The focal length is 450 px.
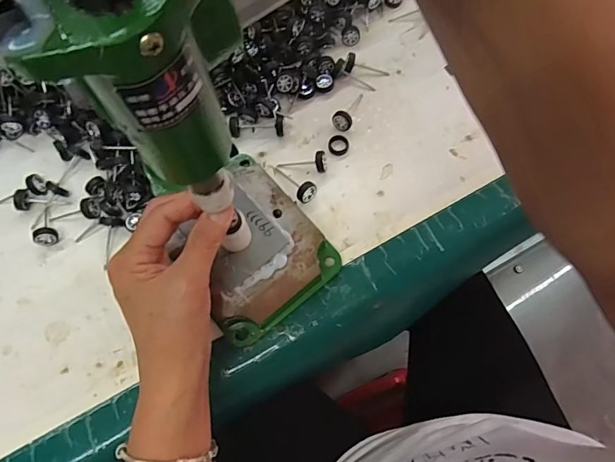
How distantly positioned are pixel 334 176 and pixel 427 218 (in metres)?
0.094

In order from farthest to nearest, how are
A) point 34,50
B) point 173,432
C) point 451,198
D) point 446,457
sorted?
1. point 451,198
2. point 446,457
3. point 173,432
4. point 34,50

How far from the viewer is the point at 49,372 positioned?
0.368 meters

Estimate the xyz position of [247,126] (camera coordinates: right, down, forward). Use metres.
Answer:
(-0.059, -0.104, 0.442)

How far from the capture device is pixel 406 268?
395 millimetres

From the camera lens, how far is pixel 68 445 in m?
0.350

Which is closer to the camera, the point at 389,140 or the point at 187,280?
the point at 187,280

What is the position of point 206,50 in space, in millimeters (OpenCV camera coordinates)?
(-44, -79, 195)

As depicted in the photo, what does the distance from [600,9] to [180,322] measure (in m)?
0.255

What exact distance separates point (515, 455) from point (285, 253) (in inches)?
8.33

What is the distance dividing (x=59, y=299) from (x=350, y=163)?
291 mm

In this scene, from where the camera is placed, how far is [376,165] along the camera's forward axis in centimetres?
43.0

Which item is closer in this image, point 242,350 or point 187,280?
point 187,280

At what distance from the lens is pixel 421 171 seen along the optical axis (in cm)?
42.4

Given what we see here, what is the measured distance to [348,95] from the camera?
0.458 meters

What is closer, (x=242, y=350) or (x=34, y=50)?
(x=34, y=50)

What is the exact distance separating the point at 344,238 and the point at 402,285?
66mm

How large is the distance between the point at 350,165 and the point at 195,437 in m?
0.268

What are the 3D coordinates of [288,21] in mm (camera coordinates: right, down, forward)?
(-18, -206, 438)

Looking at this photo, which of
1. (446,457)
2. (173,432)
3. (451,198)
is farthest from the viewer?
(451,198)

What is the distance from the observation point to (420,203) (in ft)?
1.360

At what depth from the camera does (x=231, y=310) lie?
355mm

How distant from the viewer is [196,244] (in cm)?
28.6
